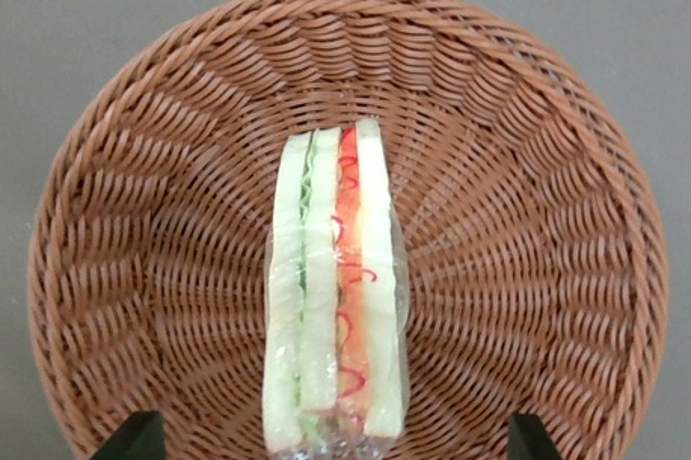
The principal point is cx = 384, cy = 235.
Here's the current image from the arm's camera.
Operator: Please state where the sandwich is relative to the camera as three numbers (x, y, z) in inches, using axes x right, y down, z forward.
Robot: (-0.7, 1.0, 8.5)
